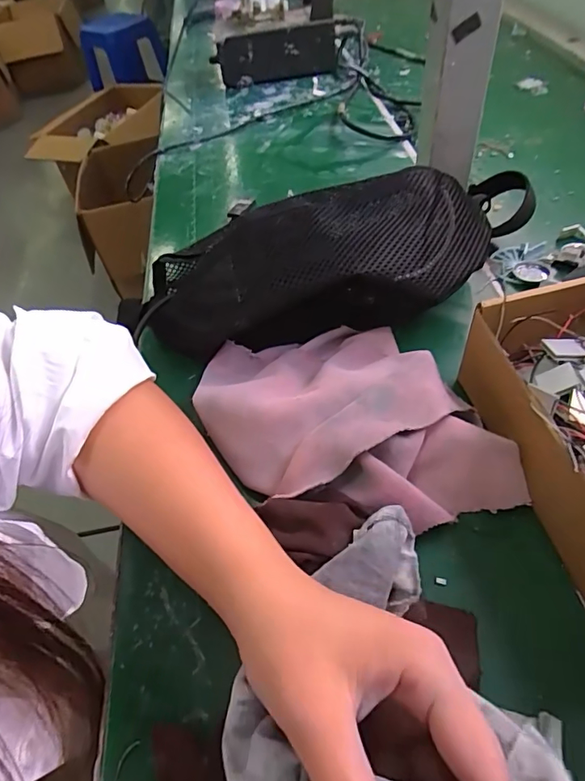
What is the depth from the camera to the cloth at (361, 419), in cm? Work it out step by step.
Opposite edges: (192, 395), (525, 476)
Actual size across the view ≈ 21.5 cm
Size in pixels = √((525 - 192)² + (476 - 395)²) = 343 px
Focal length ≈ 490 px
Distance from the camera = focal length · actual size / size in pixels = 490 · 21.5 / 343 = 30.7 cm
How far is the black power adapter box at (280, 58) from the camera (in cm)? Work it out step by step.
Opposite edges: (210, 62), (334, 43)
Actual size across the view ≈ 18.9 cm
Size in pixels = √((334 - 210)² + (62 - 43)²) = 125 px
Distance from the camera = focal length · actual size / size in pixels = 490 · 18.9 / 125 = 74.1 cm
